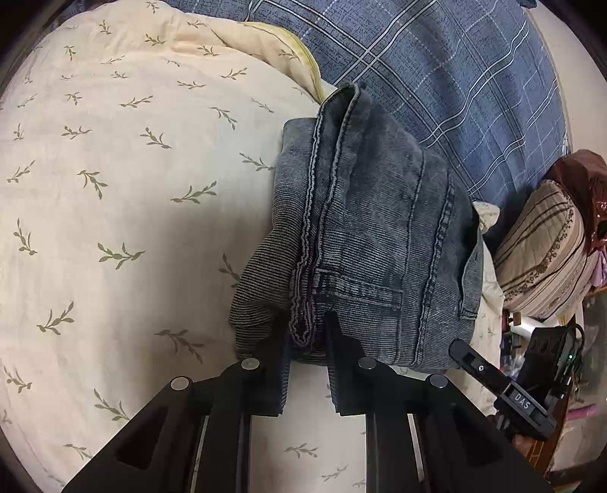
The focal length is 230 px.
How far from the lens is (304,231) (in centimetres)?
11.6

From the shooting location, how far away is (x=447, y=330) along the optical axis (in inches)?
6.49

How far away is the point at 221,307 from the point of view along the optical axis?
11.4 centimetres

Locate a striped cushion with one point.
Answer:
(543, 258)

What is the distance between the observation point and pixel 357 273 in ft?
0.41

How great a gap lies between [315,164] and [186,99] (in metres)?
0.12

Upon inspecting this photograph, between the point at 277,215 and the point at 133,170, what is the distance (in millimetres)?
91

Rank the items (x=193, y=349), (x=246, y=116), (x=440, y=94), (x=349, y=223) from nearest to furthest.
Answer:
(x=193, y=349) → (x=349, y=223) → (x=246, y=116) → (x=440, y=94)

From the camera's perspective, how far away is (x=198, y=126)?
13.1 centimetres

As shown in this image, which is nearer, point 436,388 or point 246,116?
point 436,388

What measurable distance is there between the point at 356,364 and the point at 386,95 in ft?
1.02

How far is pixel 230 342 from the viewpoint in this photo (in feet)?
0.37

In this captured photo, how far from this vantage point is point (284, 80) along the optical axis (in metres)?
0.19

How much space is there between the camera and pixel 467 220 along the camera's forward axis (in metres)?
0.18

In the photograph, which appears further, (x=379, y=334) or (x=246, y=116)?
(x=246, y=116)

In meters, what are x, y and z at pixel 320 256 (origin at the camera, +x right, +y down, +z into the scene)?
(0.007, -0.001, 0.116)

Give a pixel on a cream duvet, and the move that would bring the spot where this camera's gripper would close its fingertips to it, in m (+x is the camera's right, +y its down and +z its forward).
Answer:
(133,190), offset (-0.095, -0.072, -0.032)

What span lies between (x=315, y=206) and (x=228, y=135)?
3.43 inches

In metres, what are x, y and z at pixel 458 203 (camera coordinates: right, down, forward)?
(0.134, -0.049, 0.172)
